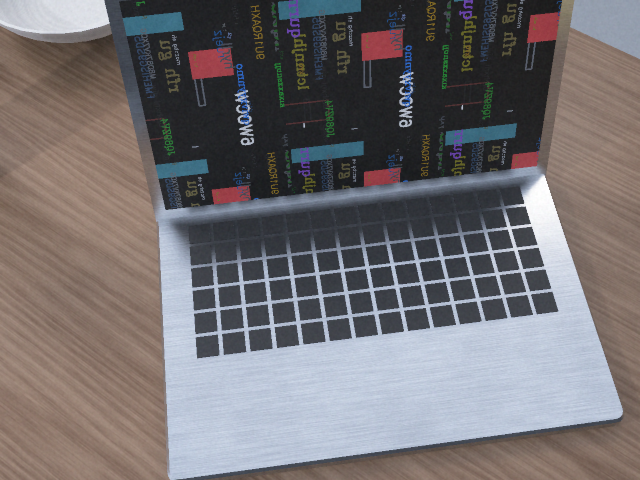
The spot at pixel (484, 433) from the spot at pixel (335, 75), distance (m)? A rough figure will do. 0.27
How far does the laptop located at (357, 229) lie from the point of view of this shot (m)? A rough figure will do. 0.65
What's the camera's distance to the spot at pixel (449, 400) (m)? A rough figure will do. 0.58
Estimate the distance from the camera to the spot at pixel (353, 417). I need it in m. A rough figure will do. 0.57
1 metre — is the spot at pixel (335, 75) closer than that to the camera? yes
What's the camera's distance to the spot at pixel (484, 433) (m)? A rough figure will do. 0.57
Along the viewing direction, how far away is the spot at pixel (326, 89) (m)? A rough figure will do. 0.60
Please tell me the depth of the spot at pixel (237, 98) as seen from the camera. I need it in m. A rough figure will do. 0.59
